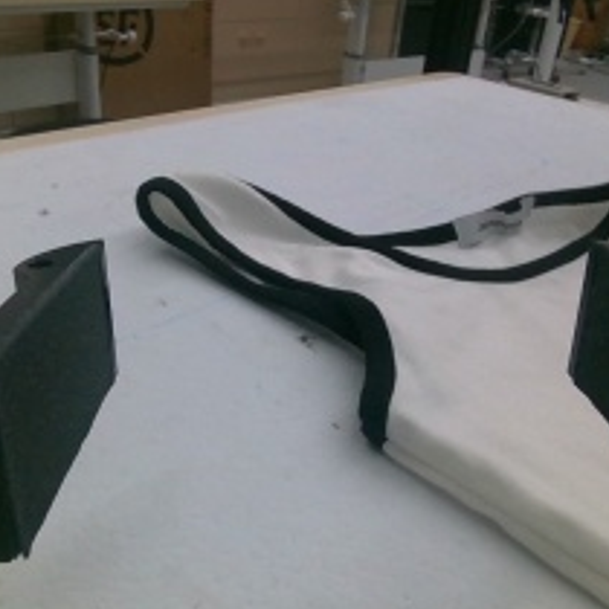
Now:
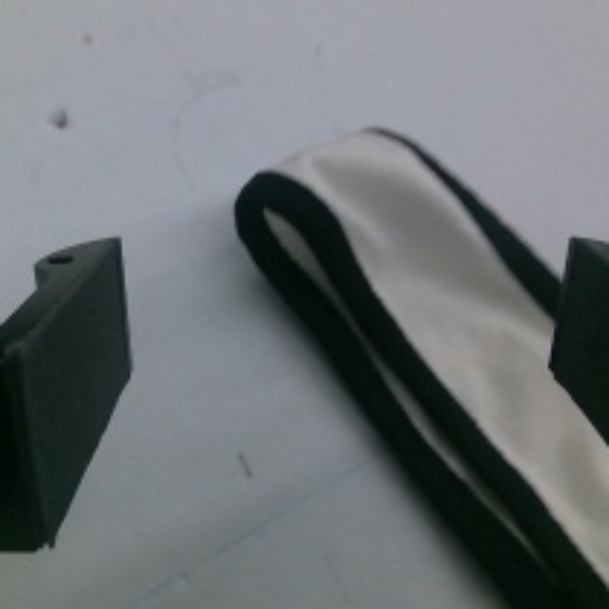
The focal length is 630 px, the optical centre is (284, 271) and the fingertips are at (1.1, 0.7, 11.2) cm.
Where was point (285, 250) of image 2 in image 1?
[171, 221]
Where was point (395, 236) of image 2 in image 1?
[229, 211]
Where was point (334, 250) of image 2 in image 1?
[195, 216]
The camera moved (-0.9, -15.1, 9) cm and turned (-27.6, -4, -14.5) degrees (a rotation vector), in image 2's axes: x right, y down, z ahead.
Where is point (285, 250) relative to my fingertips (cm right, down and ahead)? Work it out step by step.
Match in image 1: (171, 221)
Lens distortion: small
Corrected for the turn = (171, 221) rotated by (27.6, 4, 14.5) degrees = (262, -147)
Parallax in y = -147 - 250 = -397 px
Pixels from centre = -147 - 271 = -418 px
Depth = (focal length × move down - pixels from centre × move ahead) / parallax = (630 × (-15.1) - (-418) × 9) / (-397) = (-9513 - (-3762)) / (-397) = -5751 / (-397) = 14.5 cm
Right of the camera = (x - centre x) × depth / focal length = (285 - 284) × 14.5 / 630 = 0.0 cm
Down from the camera = (y - centre y) × depth / focal length = (250 - 271) × 14.5 / 630 = -0.5 cm
From the fingertips = (right, down, depth) - fingertips = (0.0, -0.5, 14.5) - (1.1, 0.7, 11.2) = (-1.1, -1.2, 3.3) cm
Would the fingertips close on that exact spot? no
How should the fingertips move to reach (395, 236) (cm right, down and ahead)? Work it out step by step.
Match in image 1: (229, 211)
Lens distortion: small
Corrected for the turn = (229, 211) rotated by (27.6, 4, 14.5) degrees = (331, -144)
Parallax in y = -144 - 236 = -380 px
Pixels from centre = -144 - 271 = -415 px
Depth = (focal length × move down - pixels from centre × move ahead) / parallax = (630 × (-15.1) - (-415) × 9) / (-380) = (-9513 - (-3735)) / (-380) = -5778 / (-380) = 15.2 cm
Right of the camera = (x - centre x) × depth / focal length = (395 - 284) × 15.2 / 630 = 2.7 cm
Down from the camera = (y - centre y) × depth / focal length = (236 - 271) × 15.2 / 630 = -0.8 cm
From the fingertips = (right, down, depth) - fingertips = (2.7, -0.8, 15.2) - (1.1, 0.7, 11.2) = (1.6, -1.5, 4.0) cm
Would the fingertips close on that exact spot? no
